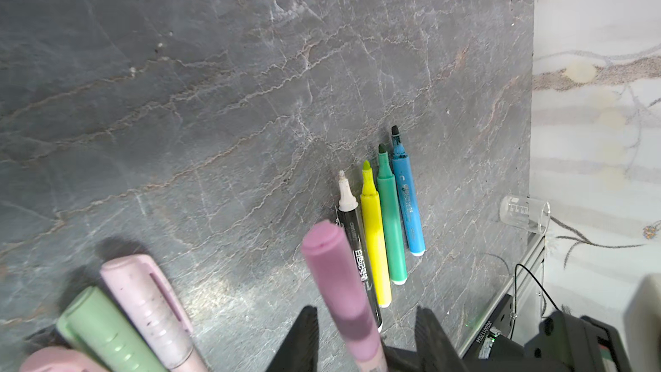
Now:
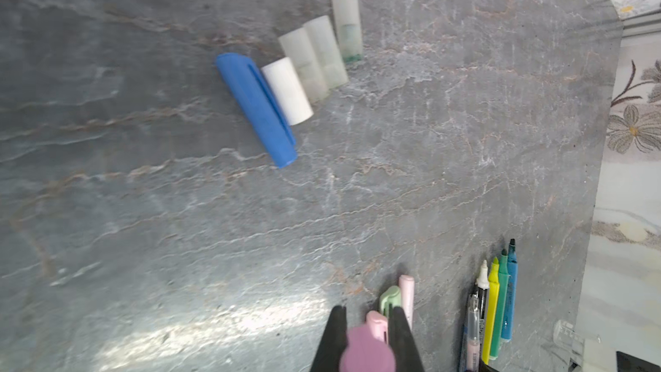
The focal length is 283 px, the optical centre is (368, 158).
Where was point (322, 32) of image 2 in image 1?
out of view
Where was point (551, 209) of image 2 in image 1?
[463, 70]
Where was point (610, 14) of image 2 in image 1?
out of view
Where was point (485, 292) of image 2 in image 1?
[354, 213]
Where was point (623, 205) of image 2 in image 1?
[567, 43]
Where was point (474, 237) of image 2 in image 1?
[311, 143]
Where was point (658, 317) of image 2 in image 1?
[613, 158]
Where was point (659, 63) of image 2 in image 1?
out of view
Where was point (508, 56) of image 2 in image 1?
out of view
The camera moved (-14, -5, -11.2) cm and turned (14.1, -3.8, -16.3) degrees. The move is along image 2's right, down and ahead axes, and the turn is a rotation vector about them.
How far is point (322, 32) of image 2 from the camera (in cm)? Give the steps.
Same point in image 1: out of view, so can't triangulate
Depth by eye ~ 15.5 cm
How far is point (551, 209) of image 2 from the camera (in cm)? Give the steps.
Same point in image 1: (463, 70)
Lens distortion: small
Without the rotation = (463, 70) rotated by (-14.1, 3.8, 16.3) degrees = (492, 172)
Parallax in x = 492 - 551 = -59 px
Pixels from centre = 492 - 368 = 124 px
Depth = (focal length * move right - pixels from centre * move ahead) / parallax = (283 * (-14) - 124 * (-11.2)) / (-59) = (-3962 - (-1388.8)) / (-59) = -2573.2 / (-59) = 43.6 cm
